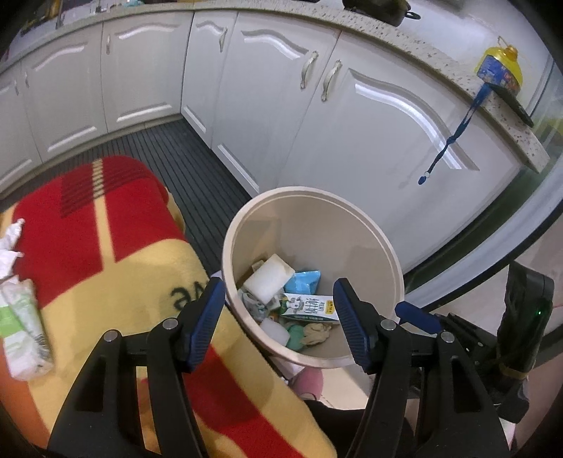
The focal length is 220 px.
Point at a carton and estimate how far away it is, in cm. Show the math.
Position in the image: (308, 309)
Endpoints: (309, 321), (311, 294)
Apparent span = √((311 − 309)² + (321 − 294)²) = 27 px
Real span ≈ 5.2 cm
Distance = focal length × real span / apparent span = 220 × 5.2 / 27 = 42.4 cm
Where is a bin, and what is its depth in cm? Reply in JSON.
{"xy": [383, 239], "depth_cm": 32.3}
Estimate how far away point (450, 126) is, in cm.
25.2
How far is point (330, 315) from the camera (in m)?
0.37
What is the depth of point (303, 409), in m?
0.12
